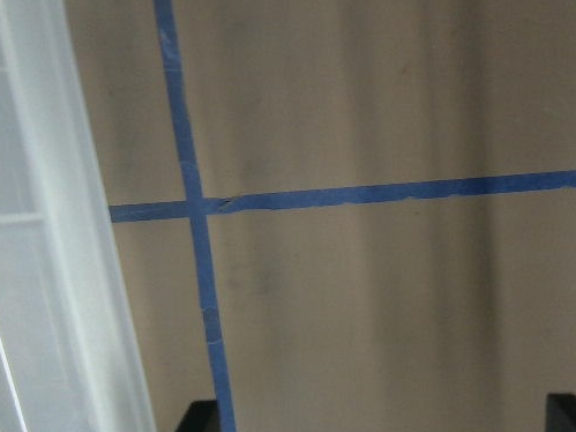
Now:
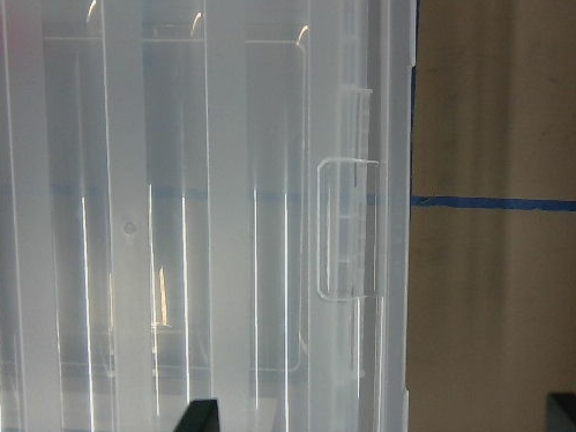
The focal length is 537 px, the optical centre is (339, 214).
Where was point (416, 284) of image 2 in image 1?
[238, 333]
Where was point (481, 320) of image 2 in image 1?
[347, 374]
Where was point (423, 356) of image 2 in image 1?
out of view
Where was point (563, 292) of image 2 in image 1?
[469, 321]
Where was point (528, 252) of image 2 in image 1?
[404, 266]
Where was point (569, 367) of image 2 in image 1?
[490, 427]
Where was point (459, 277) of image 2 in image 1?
[303, 316]
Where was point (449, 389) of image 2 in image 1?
out of view
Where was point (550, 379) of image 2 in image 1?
out of view
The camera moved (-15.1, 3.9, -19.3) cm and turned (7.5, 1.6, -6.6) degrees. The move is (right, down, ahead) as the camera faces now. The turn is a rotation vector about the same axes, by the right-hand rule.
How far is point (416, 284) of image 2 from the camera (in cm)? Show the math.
Match in image 1: (238, 333)
Lens distortion: small
Without the rotation = (238, 333) rotated by (-7.5, -1.6, 6.6) degrees = (201, 396)
Disparity in x = 201 − 416 = -215 px
Pixels from centre = 201 − 339 = -138 px
Depth = (focal length × move right − pixels from centre × move ahead) ÷ disparity = (537 × (-15.1) − (-138) × (-19.3)) ÷ (-215) = (-8108.7 − 2663.4) ÷ (-215) = -10772.1 ÷ (-215) = 50.1 cm
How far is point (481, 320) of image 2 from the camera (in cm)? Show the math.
Match in image 1: (347, 374)
Lens distortion: small
Without the rotation = (347, 374) rotated by (-7.5, -1.6, 6.6) degrees = (308, 453)
Disparity in x = 308 − 481 = -173 px
Pixels from centre = 308 − 339 = -31 px
Depth = (focal length × move right − pixels from centre × move ahead) ÷ disparity = (537 × (-15.1) − (-31) × (-19.3)) ÷ (-173) = (-8108.7 − 598.3) ÷ (-173) = -8707 ÷ (-173) = 50.3 cm
